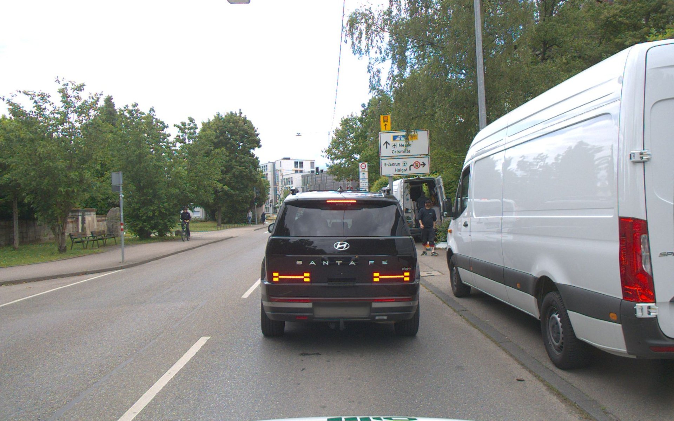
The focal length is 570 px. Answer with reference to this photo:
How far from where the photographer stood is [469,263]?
8748 millimetres

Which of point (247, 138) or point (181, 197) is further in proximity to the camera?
point (247, 138)

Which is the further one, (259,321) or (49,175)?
(49,175)

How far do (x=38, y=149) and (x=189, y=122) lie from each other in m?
13.6

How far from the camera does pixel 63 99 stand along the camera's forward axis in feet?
71.1

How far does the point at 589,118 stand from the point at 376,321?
9.27 ft

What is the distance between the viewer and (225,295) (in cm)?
1006

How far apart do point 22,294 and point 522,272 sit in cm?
1109

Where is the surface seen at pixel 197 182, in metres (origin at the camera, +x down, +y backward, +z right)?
(-1.45, -35.26, -9.05)

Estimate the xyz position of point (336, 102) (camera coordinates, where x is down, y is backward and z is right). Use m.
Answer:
(-4.60, -26.28, -0.27)

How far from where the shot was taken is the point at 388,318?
602cm

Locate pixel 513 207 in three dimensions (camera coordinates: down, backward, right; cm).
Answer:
(0, -652, 197)

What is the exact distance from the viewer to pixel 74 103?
846 inches

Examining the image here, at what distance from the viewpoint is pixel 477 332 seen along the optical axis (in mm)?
7139

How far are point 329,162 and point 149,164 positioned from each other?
3557 cm

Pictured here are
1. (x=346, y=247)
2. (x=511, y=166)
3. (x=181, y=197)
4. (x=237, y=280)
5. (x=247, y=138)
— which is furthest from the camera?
(x=247, y=138)

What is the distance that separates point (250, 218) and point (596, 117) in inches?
2325

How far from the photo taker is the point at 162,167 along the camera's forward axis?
3145cm

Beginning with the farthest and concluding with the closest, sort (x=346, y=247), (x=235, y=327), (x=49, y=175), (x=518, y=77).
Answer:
(x=49, y=175) → (x=518, y=77) → (x=235, y=327) → (x=346, y=247)

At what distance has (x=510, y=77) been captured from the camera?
59.6 feet

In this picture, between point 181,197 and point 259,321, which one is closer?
point 259,321

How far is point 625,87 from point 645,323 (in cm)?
165

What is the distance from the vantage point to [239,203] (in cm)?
6100
